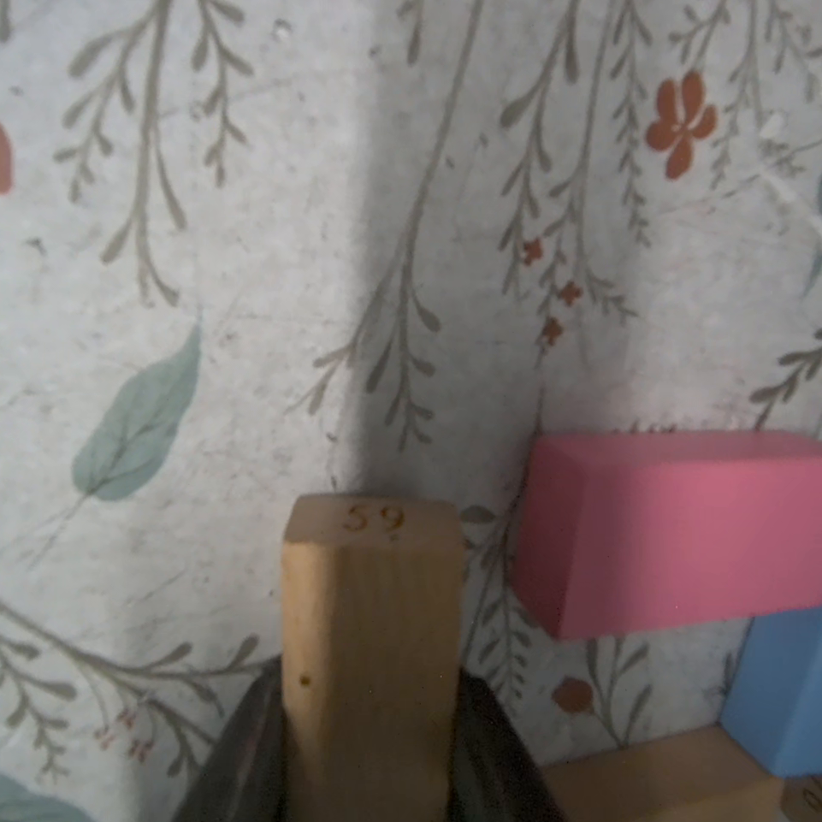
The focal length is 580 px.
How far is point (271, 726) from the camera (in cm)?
8.0
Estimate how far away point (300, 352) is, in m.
0.084
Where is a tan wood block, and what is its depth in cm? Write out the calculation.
Position in the image: (334, 627)
Endpoints: (283, 699), (456, 699)
Span in pixels = 456 - 283 = 173 px
Real span ≈ 2.5 cm
Distance = focal length * real span / span in pixels = 580 * 2.5 / 173 = 8.4 cm
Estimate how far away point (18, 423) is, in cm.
7.5
